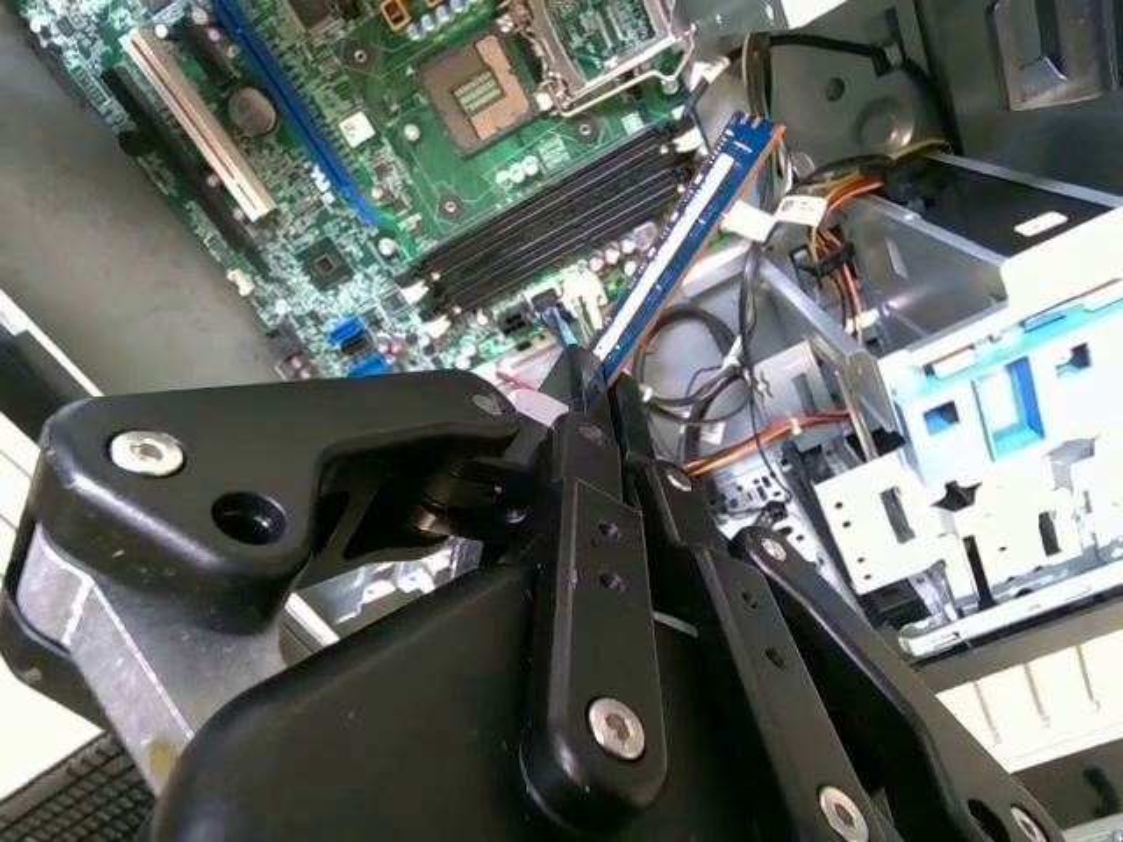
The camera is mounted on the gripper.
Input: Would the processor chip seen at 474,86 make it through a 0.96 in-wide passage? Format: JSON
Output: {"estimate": false}
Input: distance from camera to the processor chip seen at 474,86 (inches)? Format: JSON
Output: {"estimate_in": 12.5}
